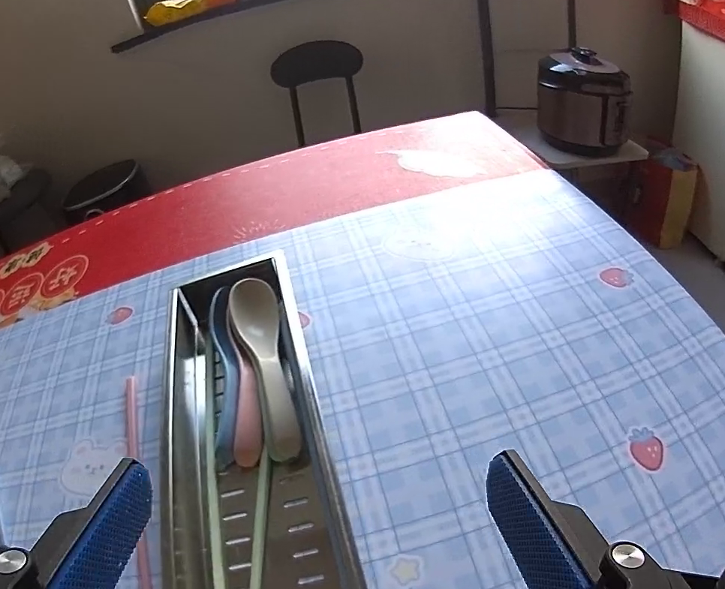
The rice cooker seen at [586, 100] sits 102.7 cm from the camera.
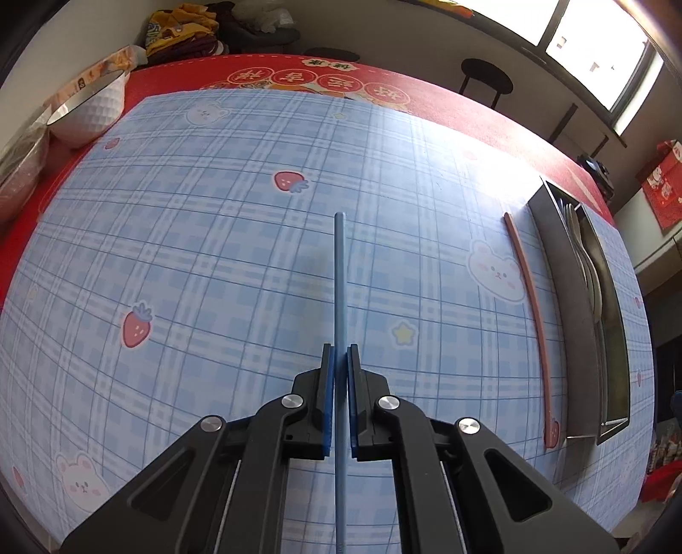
The blue chopstick seen at [339, 277] sits 13.7 cm from the camera.
